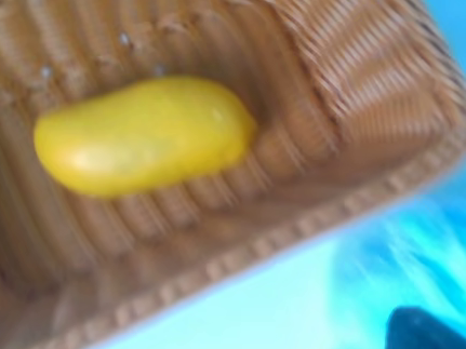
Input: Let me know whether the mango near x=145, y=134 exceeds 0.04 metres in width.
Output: yep
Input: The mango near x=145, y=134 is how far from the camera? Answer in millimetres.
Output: 378 millimetres
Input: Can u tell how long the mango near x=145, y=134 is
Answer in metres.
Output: 0.126 metres
